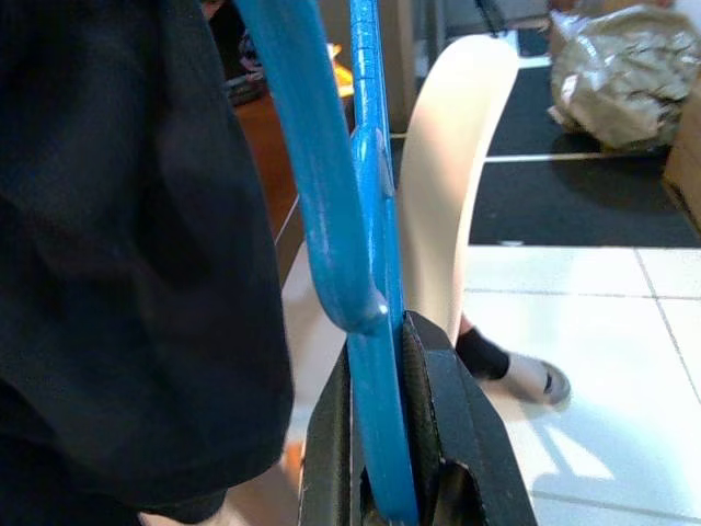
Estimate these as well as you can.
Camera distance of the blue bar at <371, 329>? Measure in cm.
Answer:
6.3cm
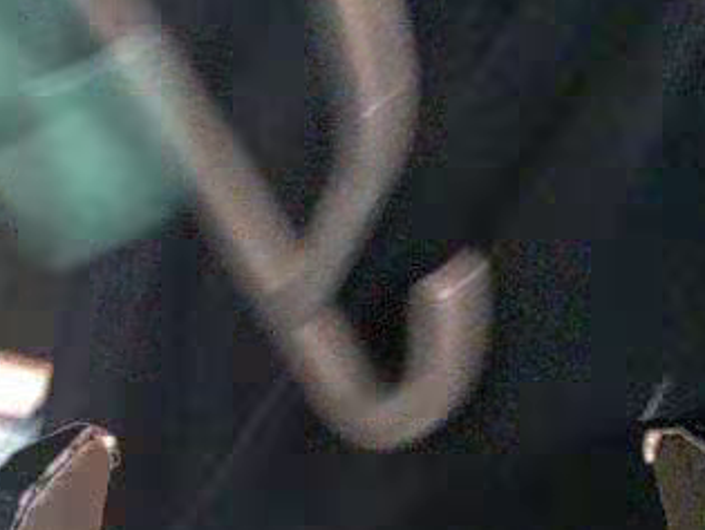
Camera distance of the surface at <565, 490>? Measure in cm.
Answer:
11.3cm
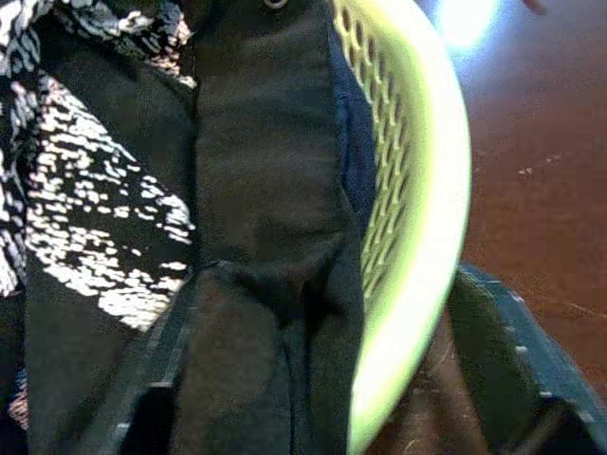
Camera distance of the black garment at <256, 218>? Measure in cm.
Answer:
11.6cm
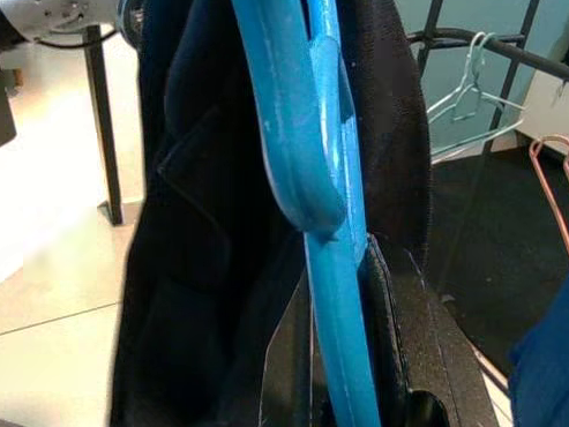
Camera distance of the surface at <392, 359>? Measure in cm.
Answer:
6.8cm
